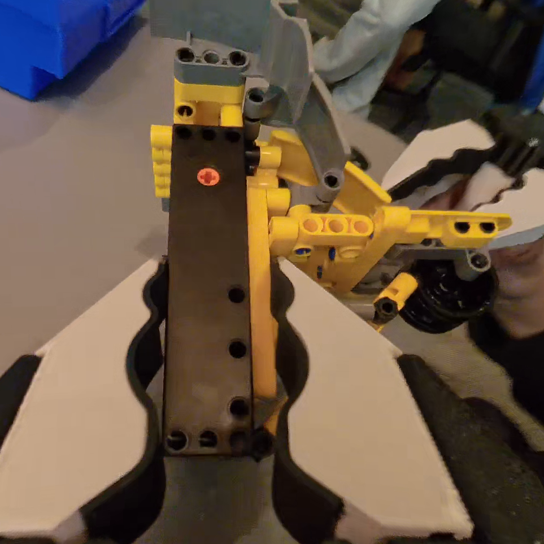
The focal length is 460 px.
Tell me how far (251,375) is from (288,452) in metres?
0.051

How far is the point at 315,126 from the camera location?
15.4cm

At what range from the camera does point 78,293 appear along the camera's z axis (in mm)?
199

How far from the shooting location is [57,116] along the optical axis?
0.268 meters

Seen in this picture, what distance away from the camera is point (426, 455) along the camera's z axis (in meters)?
0.074

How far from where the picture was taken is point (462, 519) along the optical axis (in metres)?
0.065

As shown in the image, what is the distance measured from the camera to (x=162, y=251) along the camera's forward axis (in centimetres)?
23.9

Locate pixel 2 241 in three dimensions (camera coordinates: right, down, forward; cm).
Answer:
(-12.5, -1.4, 19.8)

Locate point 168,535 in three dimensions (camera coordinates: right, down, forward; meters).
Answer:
(-0.038, 0.095, 0.154)

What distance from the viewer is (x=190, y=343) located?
123mm

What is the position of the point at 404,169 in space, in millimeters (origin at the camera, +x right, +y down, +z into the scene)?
(60, -47, 228)

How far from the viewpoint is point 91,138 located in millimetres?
269

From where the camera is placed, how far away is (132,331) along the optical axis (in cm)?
9.7
